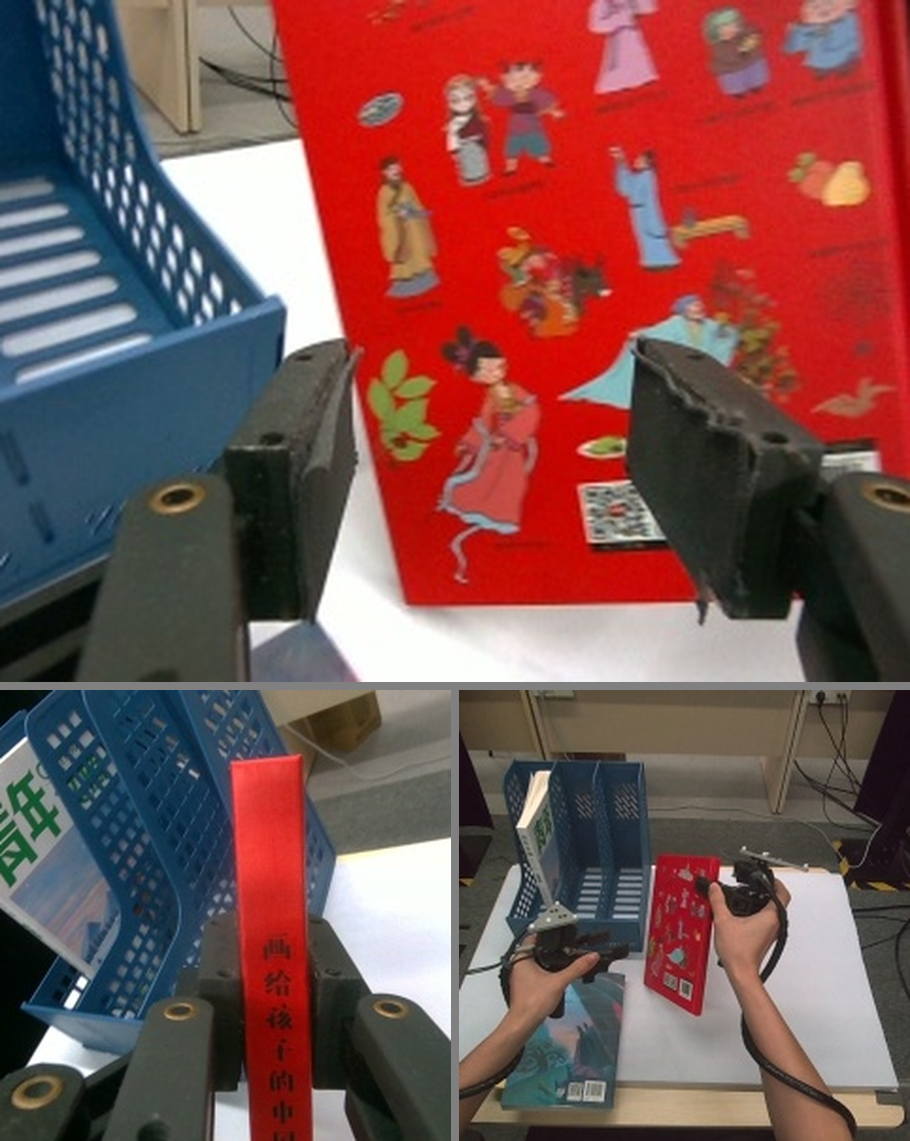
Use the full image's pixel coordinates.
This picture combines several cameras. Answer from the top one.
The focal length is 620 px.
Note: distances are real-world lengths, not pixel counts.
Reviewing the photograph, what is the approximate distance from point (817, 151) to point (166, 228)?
0.789 ft

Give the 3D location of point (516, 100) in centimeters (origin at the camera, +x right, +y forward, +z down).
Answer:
(1.9, 18.9, -7.4)

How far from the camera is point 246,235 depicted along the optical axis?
1.221ft

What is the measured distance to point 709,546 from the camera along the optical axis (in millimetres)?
79

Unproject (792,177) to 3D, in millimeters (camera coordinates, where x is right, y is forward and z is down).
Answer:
(94, 173, -46)

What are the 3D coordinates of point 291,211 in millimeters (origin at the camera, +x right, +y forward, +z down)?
(-107, 401, -84)

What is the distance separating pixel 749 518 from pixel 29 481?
0.192 meters

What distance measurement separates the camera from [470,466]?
8.44 inches

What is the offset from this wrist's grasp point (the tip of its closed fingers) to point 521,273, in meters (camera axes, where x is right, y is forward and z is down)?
(0.014, 0.085, -0.029)

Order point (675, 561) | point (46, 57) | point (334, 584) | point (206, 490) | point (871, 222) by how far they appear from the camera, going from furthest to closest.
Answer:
point (46, 57) → point (334, 584) → point (675, 561) → point (871, 222) → point (206, 490)

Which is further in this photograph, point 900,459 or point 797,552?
point 900,459

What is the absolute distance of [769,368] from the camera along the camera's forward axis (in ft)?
0.607

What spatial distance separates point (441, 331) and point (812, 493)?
5.77 inches

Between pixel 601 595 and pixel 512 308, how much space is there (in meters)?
0.105

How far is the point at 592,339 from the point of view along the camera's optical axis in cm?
19.6

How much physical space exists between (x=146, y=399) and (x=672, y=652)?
8.79 inches

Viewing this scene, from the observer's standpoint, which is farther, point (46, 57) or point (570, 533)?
point (46, 57)

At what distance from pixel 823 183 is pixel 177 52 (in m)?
1.746

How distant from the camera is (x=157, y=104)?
1.726 meters

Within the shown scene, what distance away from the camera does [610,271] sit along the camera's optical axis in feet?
0.626

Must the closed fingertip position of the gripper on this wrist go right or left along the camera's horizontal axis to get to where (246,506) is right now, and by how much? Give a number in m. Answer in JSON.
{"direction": "left", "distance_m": 0.031}

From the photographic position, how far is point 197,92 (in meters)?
1.640

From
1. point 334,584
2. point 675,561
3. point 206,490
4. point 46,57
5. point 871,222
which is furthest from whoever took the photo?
point 46,57

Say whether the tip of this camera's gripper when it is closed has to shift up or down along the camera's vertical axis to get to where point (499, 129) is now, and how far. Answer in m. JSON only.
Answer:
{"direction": "up", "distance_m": 0.074}

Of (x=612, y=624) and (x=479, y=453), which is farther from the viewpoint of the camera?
(x=612, y=624)

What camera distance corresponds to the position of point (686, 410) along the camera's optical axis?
86mm

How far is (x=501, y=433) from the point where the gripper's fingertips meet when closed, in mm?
99
